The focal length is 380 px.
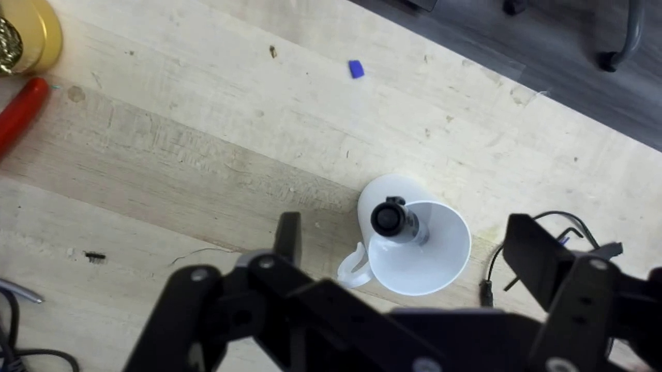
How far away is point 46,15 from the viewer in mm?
263

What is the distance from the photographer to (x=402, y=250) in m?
0.305

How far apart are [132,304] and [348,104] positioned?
0.871 ft

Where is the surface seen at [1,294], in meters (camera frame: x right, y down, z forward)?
(-0.292, 0.095, 0.334)

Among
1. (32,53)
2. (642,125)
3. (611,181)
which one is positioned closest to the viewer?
(32,53)

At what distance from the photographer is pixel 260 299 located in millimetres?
111

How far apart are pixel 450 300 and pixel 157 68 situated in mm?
334

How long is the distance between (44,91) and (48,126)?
0.029 metres

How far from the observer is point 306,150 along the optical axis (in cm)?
31.9

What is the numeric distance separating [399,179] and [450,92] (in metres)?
0.083

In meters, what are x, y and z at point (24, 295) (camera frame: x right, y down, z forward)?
(-0.267, 0.094, 0.328)

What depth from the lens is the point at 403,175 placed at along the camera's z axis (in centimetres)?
33.1

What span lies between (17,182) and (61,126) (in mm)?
61

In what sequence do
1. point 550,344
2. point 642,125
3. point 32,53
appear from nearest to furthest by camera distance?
point 550,344 → point 32,53 → point 642,125

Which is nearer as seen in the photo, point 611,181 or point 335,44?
point 335,44

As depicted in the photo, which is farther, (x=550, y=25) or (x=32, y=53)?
(x=550, y=25)

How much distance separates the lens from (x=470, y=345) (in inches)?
3.35

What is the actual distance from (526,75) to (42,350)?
1.323 metres

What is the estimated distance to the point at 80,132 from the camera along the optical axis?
11.80 inches

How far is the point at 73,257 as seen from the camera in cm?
33.0

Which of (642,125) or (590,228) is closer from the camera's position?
(590,228)

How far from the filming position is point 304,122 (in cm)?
31.1

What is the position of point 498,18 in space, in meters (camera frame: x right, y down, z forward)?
(0.493, -0.504, 1.133)
